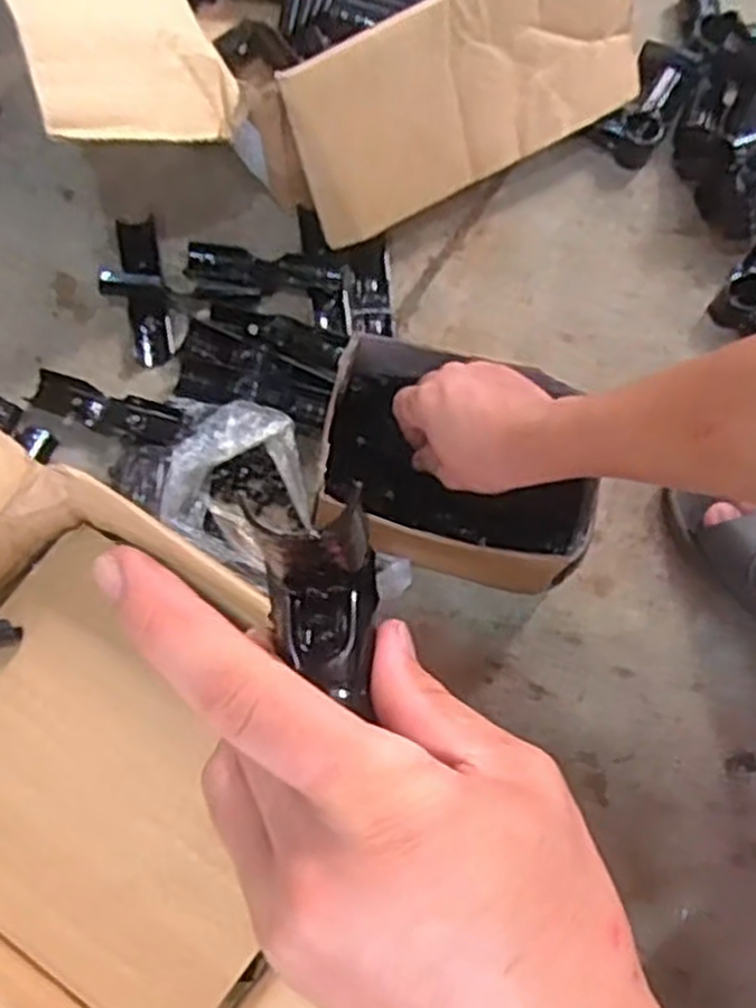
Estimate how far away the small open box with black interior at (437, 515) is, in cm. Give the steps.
Edges: (324, 426), (597, 505)
Actual span ≈ 21.4 cm
Span in the image = √((597 - 324)² + (505 - 426)²) = 284 px
Focal length ≈ 890 px
Depth = focal length · actual span / span in the image = 890 · 21.4 / 284 = 67.1 cm
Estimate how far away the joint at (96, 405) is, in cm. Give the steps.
Edges: (35, 390), (181, 431)
Actual span ≈ 12.0 cm
Span in the image = √((181 - 35)² + (431 - 390)²) = 152 px
Depth = focal length · actual span / span in the image = 890 · 12.0 / 152 = 70.3 cm
